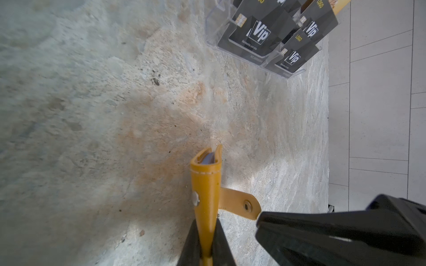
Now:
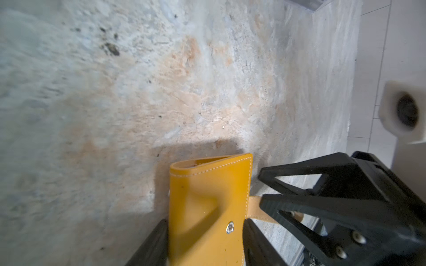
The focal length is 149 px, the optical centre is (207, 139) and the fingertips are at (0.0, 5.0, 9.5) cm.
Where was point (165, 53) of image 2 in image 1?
[184, 89]
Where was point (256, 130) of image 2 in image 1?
[242, 153]
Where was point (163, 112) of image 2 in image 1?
[177, 123]
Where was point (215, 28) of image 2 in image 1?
[217, 79]
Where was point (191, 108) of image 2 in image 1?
[196, 125]
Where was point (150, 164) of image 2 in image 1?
[164, 156]
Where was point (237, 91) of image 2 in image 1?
[229, 121]
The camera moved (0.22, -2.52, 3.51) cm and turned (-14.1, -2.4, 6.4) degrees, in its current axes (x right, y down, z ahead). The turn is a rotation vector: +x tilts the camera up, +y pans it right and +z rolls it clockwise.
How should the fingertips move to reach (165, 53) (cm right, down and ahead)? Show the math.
Match in image 1: (184, 89)
Lens distortion: small
Without the rotation = (184, 89) rotated by (14.1, 2.4, -6.4) degrees = (180, 47)
Disparity in x = 180 - 165 = 15 px
Pixels from centre = 180 - 207 = -27 px
Depth = (focal length × move right - pixels from centre × move ahead) / disparity = (149 × 0.22 - (-27) × 3.51) / 15 = (32.78 - (-94.77)) / 15 = 127.55 / 15 = 8.5 cm
Right of the camera ≈ -2.4 cm
Down from the camera ≈ -4.6 cm
From the fingertips = (right, down, depth) - fingertips = (-2.4, -4.6, 8.5) - (0.0, 5.0, 9.5) = (-2.4, -9.6, -1.0) cm
Between the fingers? no
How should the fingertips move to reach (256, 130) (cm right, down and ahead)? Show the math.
Match in image 1: (242, 153)
Lens distortion: small, but non-square pixels can throw off triangulation
Depth by eye ≈ 14.2 cm
Right of the camera = (x - centre x) × depth / focal length = (256 - 207) × 14.2 / 149 = 4.7 cm
Down from the camera = (y - centre y) × depth / focal length = (130 - 139) × 14.2 / 149 = -0.9 cm
From the fingertips = (right, down, depth) - fingertips = (4.7, -0.9, 14.2) - (0.0, 5.0, 9.5) = (4.7, -5.9, 4.7) cm
Between the fingers? no
